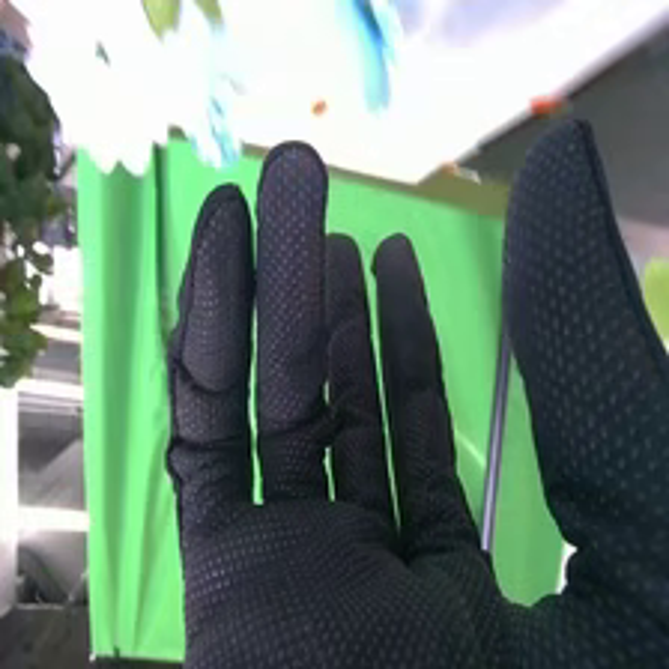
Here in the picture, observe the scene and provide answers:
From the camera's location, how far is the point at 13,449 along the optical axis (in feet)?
9.745

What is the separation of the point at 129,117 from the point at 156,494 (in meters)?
1.303

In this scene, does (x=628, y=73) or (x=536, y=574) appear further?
(x=536, y=574)

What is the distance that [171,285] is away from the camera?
49.34 inches

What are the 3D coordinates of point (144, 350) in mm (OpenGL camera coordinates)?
(-716, -39, -1244)

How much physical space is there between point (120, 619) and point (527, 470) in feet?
5.350

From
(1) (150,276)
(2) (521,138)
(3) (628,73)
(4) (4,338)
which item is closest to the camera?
(3) (628,73)

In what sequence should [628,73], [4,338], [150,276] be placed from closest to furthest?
[628,73], [150,276], [4,338]

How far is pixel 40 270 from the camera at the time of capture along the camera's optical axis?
8.160 ft

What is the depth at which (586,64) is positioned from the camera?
14.8 centimetres

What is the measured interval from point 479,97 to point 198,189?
4.024 ft

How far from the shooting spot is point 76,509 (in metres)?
2.965

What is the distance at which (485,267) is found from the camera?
1307mm

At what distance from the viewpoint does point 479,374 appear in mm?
1337

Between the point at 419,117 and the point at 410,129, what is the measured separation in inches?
0.85

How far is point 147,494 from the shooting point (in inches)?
50.29

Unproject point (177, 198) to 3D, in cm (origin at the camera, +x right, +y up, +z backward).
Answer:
(-59.1, 27.8, -123.9)

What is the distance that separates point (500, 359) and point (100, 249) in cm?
129.3

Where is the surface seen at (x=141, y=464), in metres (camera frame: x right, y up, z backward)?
(-0.741, -0.281, -1.267)

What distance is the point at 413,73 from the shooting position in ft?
0.608

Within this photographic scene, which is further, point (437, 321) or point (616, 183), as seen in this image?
point (437, 321)

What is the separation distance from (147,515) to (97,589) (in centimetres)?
24.7
